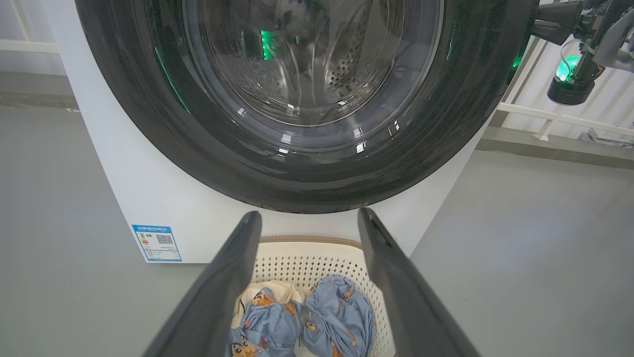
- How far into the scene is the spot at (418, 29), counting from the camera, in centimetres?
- 29.5 cm or so.
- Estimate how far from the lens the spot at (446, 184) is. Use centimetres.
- Its depth is about 43.9 cm.
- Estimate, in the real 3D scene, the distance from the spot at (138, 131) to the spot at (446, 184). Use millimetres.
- The distance is about 495 mm.
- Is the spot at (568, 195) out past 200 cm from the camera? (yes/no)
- no
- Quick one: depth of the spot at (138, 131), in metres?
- 0.322 m, roughly.
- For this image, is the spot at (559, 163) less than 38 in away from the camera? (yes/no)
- no
